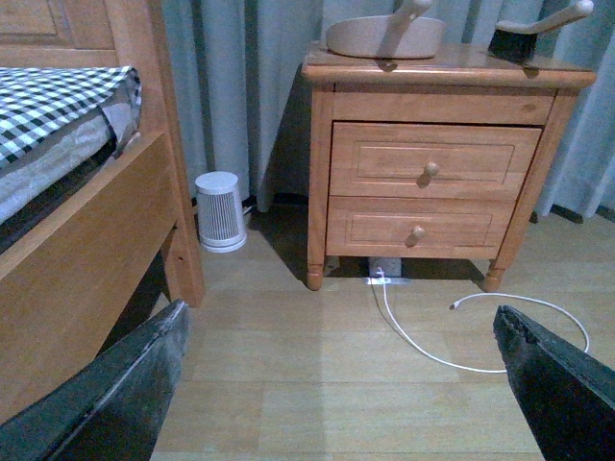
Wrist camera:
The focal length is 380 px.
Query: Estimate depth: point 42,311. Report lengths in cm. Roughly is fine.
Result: 35
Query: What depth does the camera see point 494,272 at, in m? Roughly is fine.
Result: 0.87
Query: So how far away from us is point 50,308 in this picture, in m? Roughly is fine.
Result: 0.36
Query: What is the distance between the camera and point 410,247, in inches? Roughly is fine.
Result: 33
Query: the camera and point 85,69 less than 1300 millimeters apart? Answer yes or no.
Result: Yes.
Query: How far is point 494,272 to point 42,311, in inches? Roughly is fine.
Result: 33
